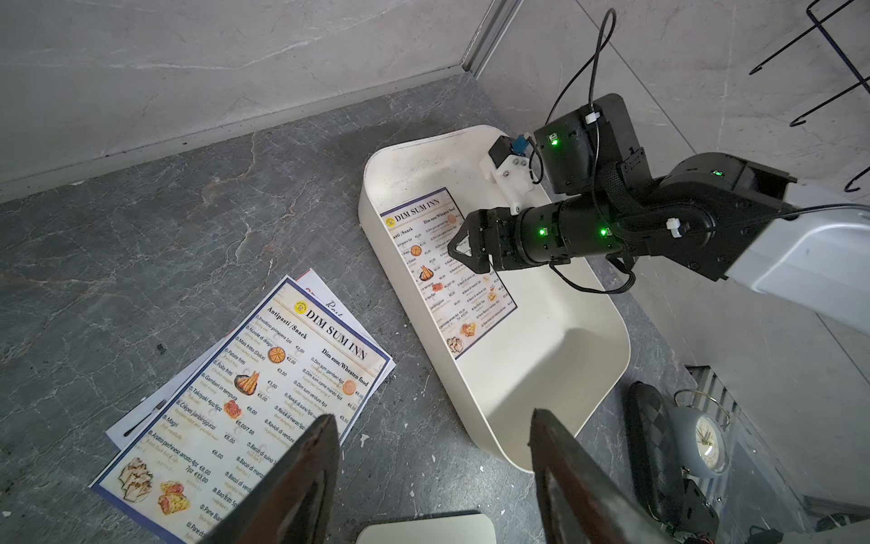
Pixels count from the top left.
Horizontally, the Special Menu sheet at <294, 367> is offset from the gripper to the left.
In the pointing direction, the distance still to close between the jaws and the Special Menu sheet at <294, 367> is 16.6 cm.
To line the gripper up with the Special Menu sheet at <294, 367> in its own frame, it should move 14.0 cm to the left and 14.1 cm down.
